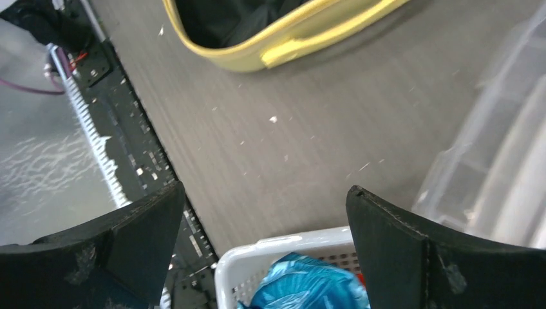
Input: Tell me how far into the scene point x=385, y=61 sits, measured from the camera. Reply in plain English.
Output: Close to 397 mm.
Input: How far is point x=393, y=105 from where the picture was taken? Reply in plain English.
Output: Point x=393, y=105 sits about 390 mm away.
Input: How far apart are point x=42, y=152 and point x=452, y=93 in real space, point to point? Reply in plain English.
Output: Approximately 745 mm.
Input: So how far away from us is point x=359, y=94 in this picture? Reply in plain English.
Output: About 404 mm.
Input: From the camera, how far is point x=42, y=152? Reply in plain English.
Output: It's about 569 mm away.
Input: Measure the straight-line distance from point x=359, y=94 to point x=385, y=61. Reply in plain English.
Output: Approximately 58 mm.
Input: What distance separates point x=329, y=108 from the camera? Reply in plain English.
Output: About 415 mm.
